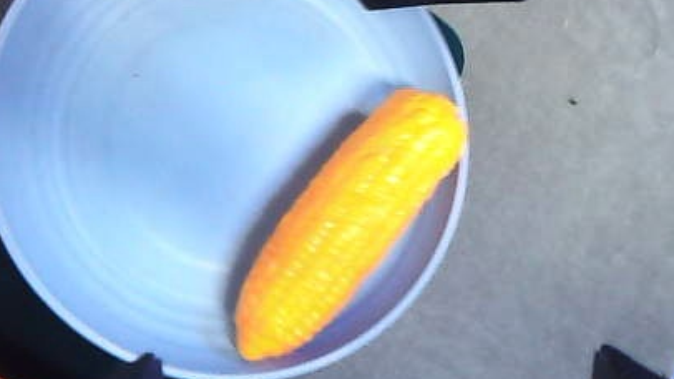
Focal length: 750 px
- Looking at the picture, what's the actual width of the corn? Tell me briefly.
- For the corn, the width is 50 mm.
- From end to end, how long is the corn? Answer in a sentence.
- In the real world, the longest dimension of the corn is about 153 mm.
- Please report the distance between the lens and the corn. Answer in a sentence.
- The camera sees the corn at a depth of 340 mm.
- Say how far the corn at (349,218) is from the light-blue plate at (155,107). Answer in a sentence.
- Measured point to point, the corn and the light-blue plate are 112 mm apart.
